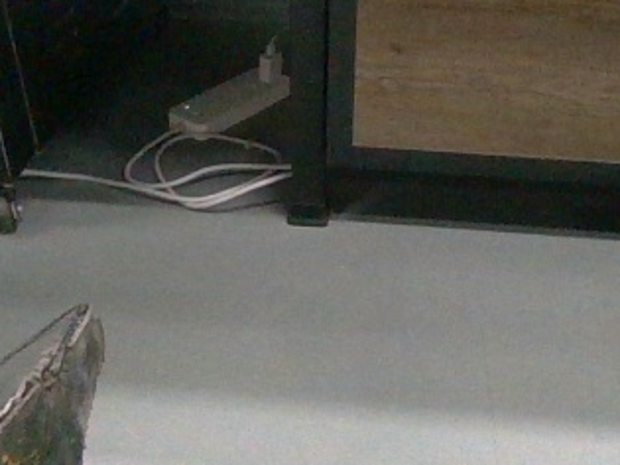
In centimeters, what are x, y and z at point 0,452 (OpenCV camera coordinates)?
(-3.0, 2.1, 7.8)

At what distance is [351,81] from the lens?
881 millimetres

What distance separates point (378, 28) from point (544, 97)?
7.90 inches

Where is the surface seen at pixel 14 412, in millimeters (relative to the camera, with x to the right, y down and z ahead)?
(-29, 18, 80)

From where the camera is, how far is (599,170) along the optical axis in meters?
0.894

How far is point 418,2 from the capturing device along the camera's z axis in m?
0.816

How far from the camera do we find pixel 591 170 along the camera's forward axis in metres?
0.895

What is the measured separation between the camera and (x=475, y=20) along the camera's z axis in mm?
819

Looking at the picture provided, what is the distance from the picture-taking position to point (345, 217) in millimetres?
962

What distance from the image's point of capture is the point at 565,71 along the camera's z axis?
839mm

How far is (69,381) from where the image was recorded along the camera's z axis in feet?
0.300

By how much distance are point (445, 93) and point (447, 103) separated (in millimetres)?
12

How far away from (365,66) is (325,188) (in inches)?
6.38

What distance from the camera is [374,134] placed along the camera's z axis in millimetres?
908

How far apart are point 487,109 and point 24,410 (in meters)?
0.838

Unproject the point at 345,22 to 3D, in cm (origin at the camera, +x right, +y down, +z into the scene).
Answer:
(3.9, -22.7, 83.7)
